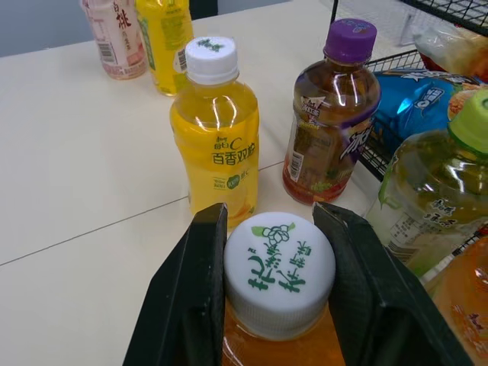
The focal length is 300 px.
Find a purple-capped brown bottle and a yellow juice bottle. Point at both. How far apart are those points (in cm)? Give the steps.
Purple-capped brown bottle: pixel (332, 113), depth ≈ 20.7 cm
Yellow juice bottle: pixel (216, 145), depth ≈ 18.8 cm
Gap across the image ≈ 8.2 cm
Depth gap = 20.7 − 18.8 = 1.9 cm
Straight-line distance = √(gap across the image² + depth gap²) = √(8.2² + 1.9²) = 8.4 cm
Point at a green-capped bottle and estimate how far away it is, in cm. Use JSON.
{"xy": [427, 190], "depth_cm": 15.6}
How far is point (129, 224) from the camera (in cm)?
27.6
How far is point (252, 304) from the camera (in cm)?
7.2
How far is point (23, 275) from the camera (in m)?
0.244
